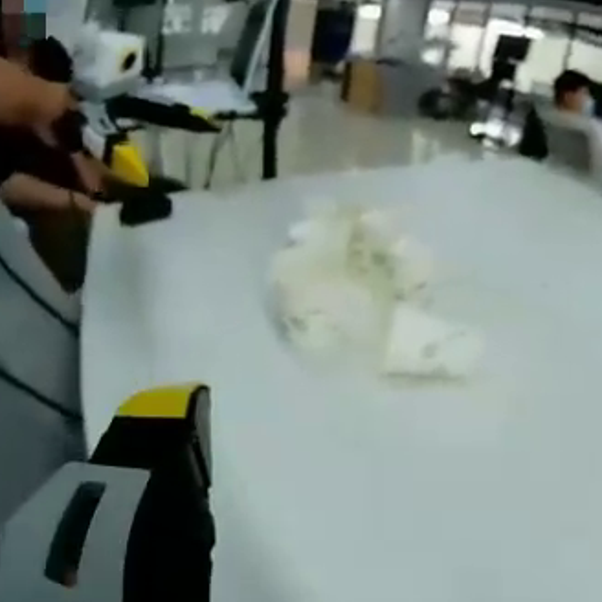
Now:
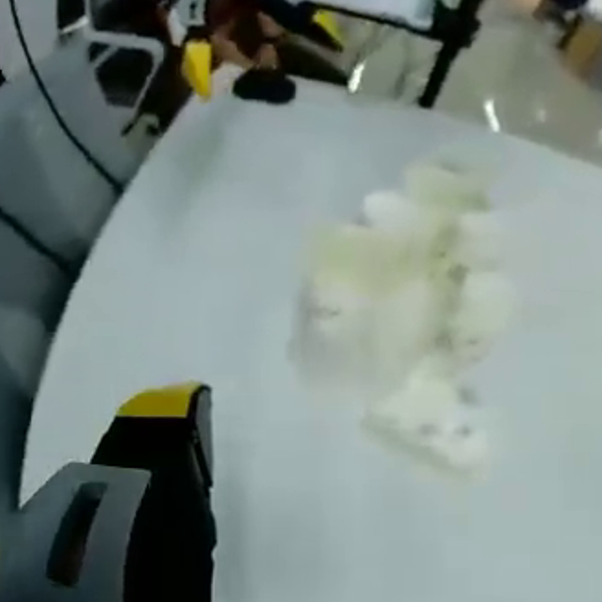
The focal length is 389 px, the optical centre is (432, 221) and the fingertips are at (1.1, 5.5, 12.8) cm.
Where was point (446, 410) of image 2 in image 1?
[434, 327]
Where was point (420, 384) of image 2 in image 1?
[406, 321]
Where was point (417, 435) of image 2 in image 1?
[421, 360]
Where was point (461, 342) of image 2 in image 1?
[411, 290]
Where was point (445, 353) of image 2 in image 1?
[405, 302]
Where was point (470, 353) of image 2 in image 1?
[422, 296]
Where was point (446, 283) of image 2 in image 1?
[376, 267]
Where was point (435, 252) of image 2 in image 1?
[356, 252]
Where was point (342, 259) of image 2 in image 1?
[300, 271]
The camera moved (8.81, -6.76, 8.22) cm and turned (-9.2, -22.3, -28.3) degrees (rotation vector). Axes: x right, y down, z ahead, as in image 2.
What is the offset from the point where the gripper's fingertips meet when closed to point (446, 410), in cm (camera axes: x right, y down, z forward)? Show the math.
Match in image 1: (434, 327)
Lens distortion: too large to triangulate
Estimated depth ≈ 25.4 cm
Right of the camera ≈ 1.0 cm
Down from the camera ≈ 13.4 cm
From the fingertips = (right, down, depth) − fingertips = (1.0, 13.4, 25.4) − (1.1, 5.5, 12.8) = (-0.1, 7.9, 12.6) cm
Between the fingers? no
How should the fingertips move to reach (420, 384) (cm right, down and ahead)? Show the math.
Match in image 1: (406, 321)
Lens distortion: small
With the camera's turn undone = (406, 321) rotated by (9.2, 22.3, 28.3) degrees = (524, 273)
Parallax in y = 273 − 384 = -111 px
Pixels from centre = 273 − 221 = 52 px
Depth = (focal length × move down − pixels from centre × move ahead) ÷ parallax = (389 × (-6.76) − 52 × 8.22) ÷ (-111) = (-2629.64 − 427.44) ÷ (-111) = -3057.08 ÷ (-111) = 27.5 cm
Right of the camera ≈ -1.0 cm
Down from the camera ≈ 12.3 cm
From the fingertips = (right, down, depth) − fingertips = (-1.0, 12.3, 27.5) − (1.1, 5.5, 12.8) = (-2.1, 6.8, 14.7) cm
Between the fingers? no
